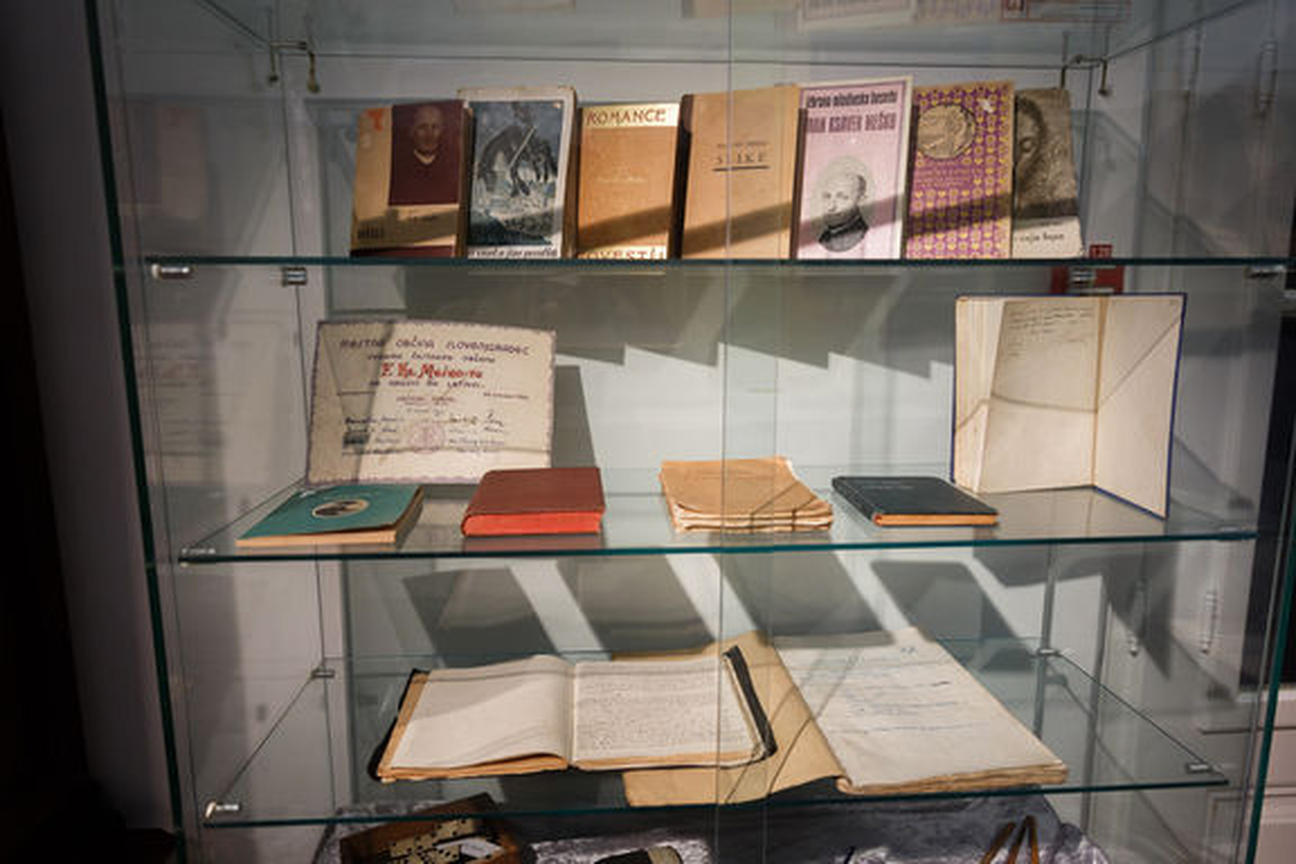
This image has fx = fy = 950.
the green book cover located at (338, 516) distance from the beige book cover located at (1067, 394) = 72.7 cm
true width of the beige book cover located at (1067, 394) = 22.0 cm
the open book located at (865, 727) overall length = 40.8 cm
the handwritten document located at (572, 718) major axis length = 35.7 cm
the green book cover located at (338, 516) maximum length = 17.1 cm
